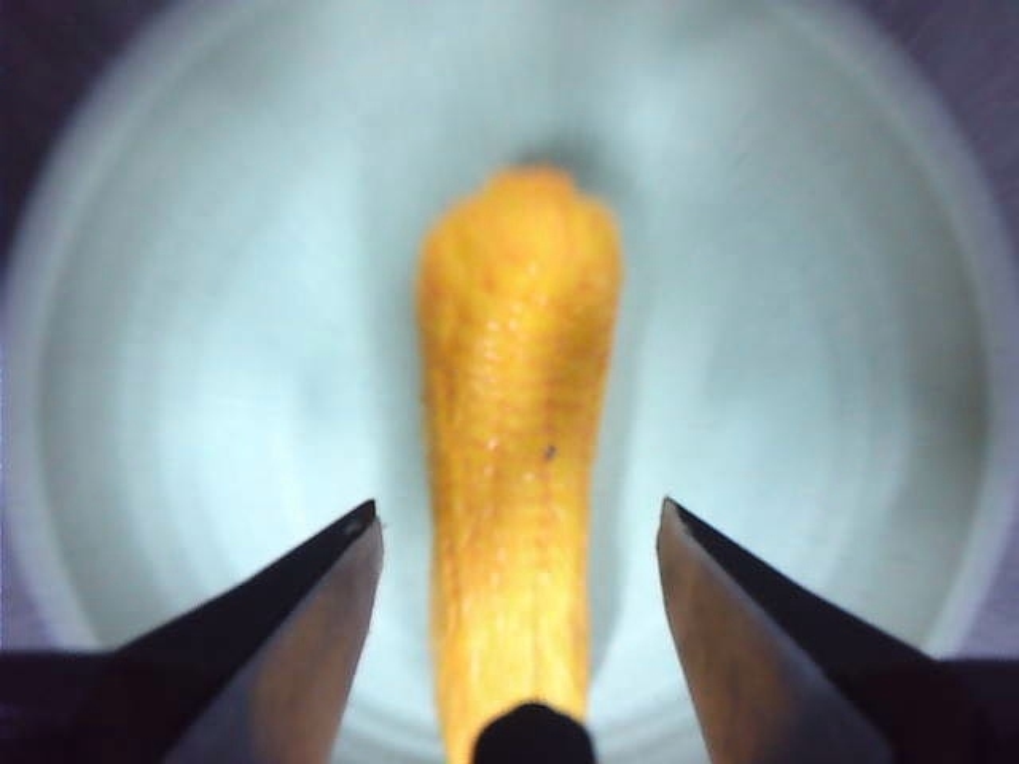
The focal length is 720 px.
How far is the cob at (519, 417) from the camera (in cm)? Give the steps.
Real size: about 10.7 cm
Endpoints: (519, 169), (519, 705)
Size in pixels = 705 - 169 = 536 px
Distance from the camera = focal length * real size / size in pixels = 720 * 10.7 / 536 = 14.4 cm
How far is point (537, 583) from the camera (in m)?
0.143
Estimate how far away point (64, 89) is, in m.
0.158
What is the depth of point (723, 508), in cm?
17.9
